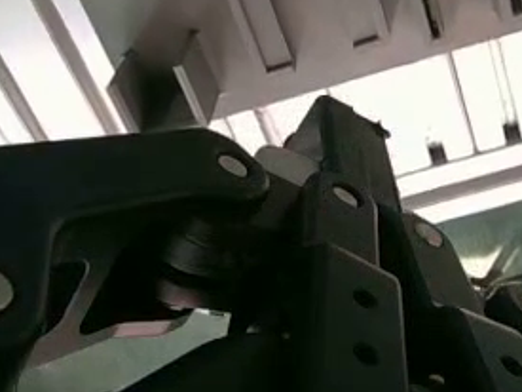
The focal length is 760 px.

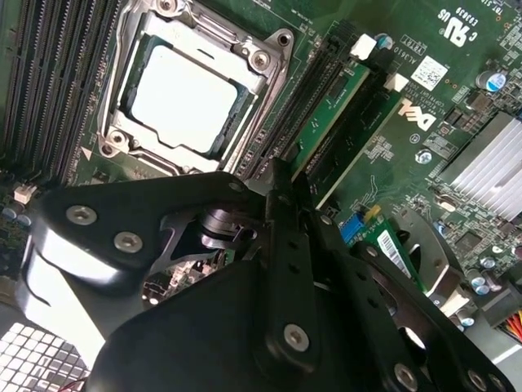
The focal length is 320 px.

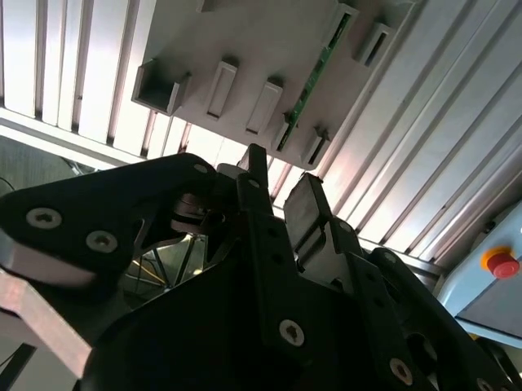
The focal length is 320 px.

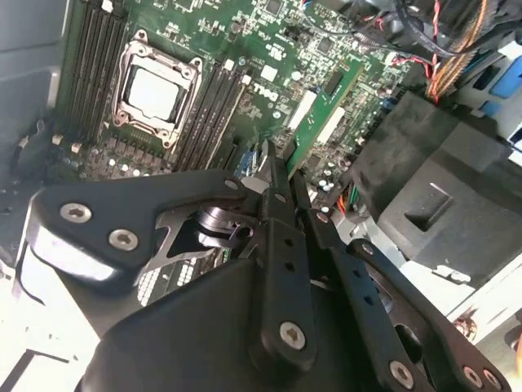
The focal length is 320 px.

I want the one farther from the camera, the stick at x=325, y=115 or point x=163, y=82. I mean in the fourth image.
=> Point x=163, y=82 is the more distant one.
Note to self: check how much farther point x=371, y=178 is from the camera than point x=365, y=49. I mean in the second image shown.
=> 5 cm more distance.
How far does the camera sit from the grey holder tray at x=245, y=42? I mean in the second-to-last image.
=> Roughly 30 cm.
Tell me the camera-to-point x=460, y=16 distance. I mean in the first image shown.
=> The camera is 34 cm from point x=460, y=16.
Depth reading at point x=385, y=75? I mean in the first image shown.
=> Depth: 37 cm.
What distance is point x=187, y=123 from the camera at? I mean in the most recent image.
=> I'd say 34 cm.
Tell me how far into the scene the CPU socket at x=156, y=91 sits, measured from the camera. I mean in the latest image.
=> Somewhere near 32 cm.
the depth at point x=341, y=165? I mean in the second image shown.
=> 15 cm from the camera.
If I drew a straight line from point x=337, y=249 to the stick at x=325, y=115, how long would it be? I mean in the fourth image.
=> Close to 7 cm.
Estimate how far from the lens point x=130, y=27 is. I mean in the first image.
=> Roughly 36 cm.
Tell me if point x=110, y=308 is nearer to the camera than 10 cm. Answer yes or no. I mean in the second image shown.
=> Yes
